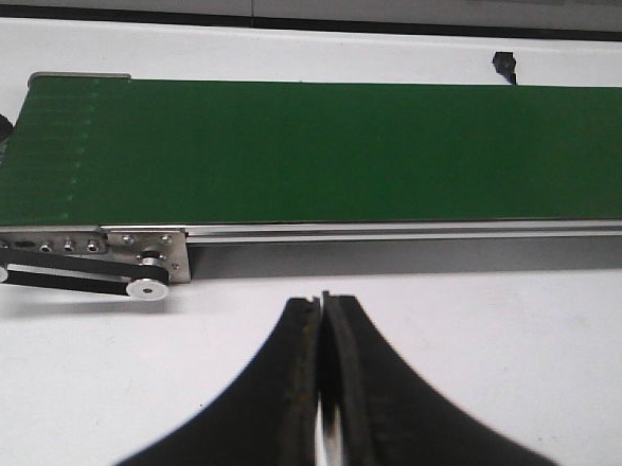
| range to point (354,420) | 3 in |
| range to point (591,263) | 17 in |
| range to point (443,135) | 16 in |
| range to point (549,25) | 25 in |
